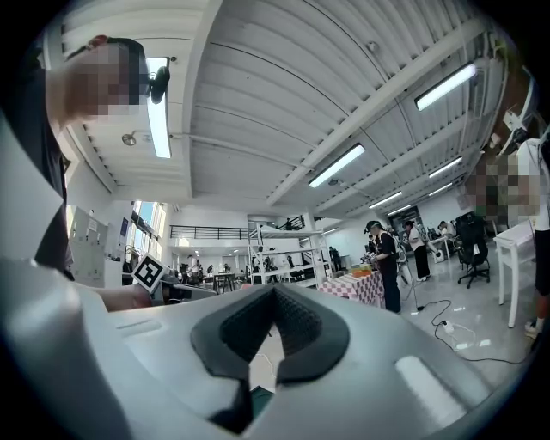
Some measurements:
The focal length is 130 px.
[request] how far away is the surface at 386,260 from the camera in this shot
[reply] 1.507m.
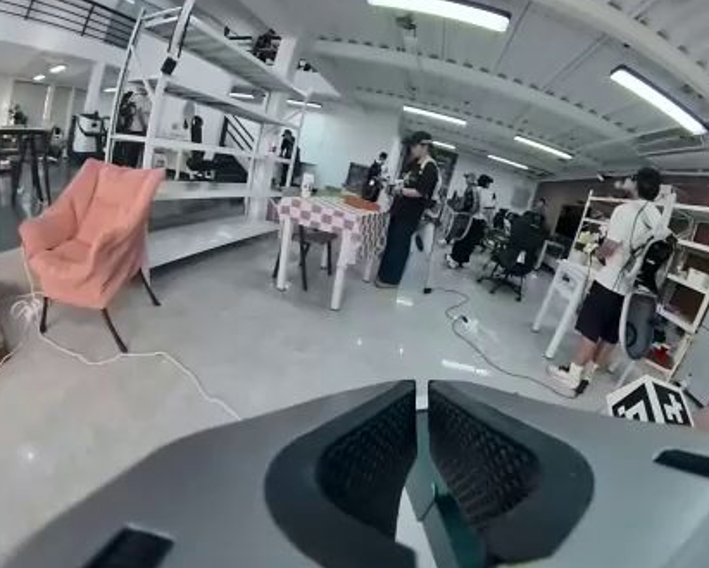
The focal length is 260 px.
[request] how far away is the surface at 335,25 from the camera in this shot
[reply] 2.433m.
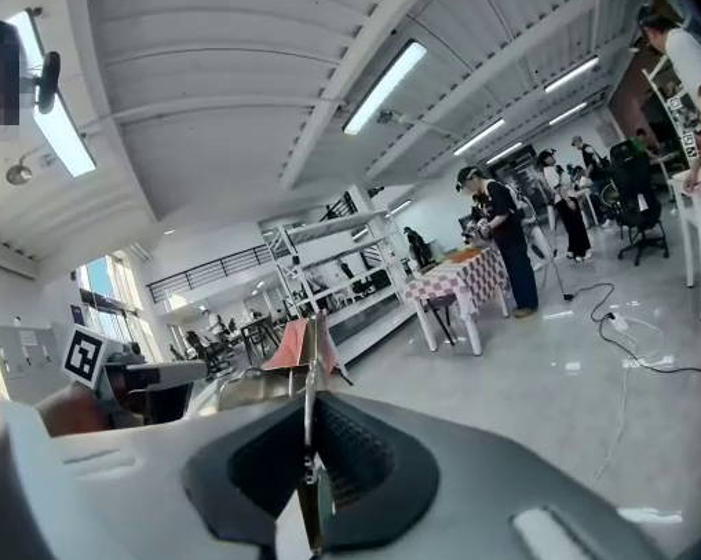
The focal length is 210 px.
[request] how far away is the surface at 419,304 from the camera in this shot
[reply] 2.032m.
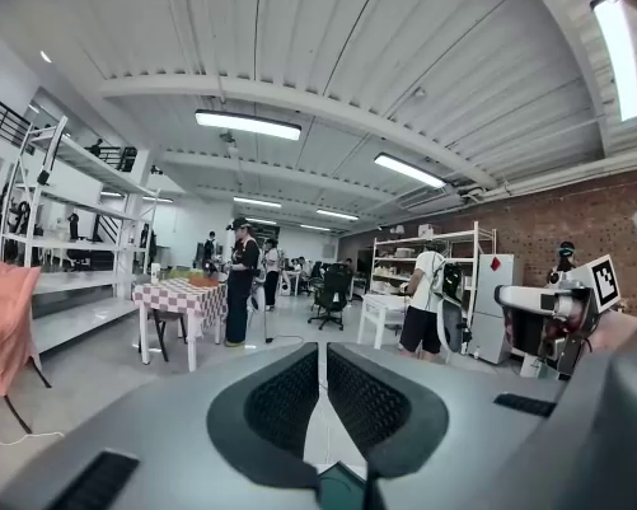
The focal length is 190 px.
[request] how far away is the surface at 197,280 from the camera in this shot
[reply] 1.831m.
